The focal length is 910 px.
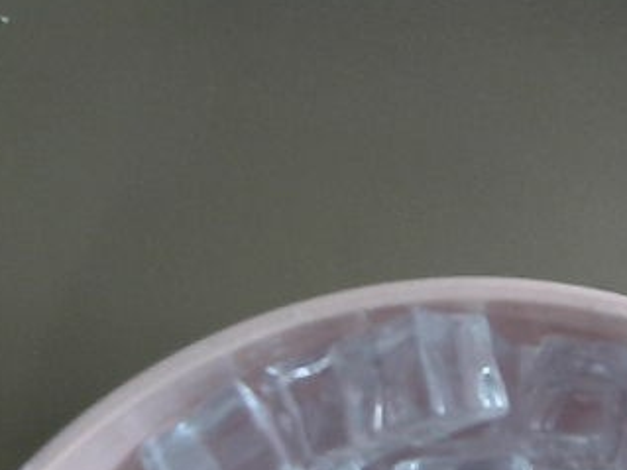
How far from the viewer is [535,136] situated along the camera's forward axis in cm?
23.6

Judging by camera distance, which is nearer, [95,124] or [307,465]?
[307,465]

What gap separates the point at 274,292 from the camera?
24.3cm

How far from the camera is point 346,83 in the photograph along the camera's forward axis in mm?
242

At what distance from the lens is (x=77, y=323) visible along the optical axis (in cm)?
24.9

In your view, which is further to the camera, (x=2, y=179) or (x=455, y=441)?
(x=2, y=179)

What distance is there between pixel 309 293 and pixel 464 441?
0.078 m

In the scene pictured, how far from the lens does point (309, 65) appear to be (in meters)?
0.243

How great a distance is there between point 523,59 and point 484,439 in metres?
0.109

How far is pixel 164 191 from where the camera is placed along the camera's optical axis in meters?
0.247

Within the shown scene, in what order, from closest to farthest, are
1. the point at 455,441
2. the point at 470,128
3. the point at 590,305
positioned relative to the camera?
1. the point at 590,305
2. the point at 455,441
3. the point at 470,128

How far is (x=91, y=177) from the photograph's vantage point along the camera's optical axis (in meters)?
0.249

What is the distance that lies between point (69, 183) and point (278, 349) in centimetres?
11.3

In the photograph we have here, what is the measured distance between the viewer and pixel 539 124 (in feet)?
0.774

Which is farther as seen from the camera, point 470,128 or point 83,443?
point 470,128

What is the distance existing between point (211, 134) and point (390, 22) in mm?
56

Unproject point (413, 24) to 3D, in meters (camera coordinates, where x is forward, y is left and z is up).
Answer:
(0.240, -0.027, 0.056)

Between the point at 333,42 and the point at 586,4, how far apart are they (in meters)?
0.068

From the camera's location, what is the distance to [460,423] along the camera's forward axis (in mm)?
170

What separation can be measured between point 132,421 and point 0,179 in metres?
0.116

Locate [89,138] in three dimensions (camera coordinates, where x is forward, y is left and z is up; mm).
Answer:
(249, 59, 26)

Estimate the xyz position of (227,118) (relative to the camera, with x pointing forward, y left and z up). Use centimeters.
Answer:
(24.5, 2.3, 3.1)

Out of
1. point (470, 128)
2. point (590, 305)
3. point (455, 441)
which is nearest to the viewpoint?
point (590, 305)
